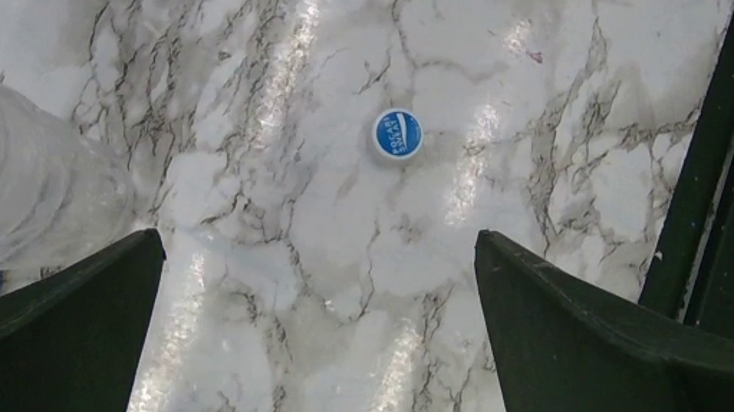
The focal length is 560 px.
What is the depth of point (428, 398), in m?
0.30
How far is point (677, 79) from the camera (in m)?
0.34
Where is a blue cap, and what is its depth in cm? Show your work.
Position in the image: (398, 129)
Edges: (397, 109), (397, 160)
Span in the image = 160 − 109 = 51 px
True span ≈ 2.7 cm
Depth = focal length × true span ÷ span in the image = 560 × 2.7 ÷ 51 = 29.6 cm
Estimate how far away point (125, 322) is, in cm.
12.7
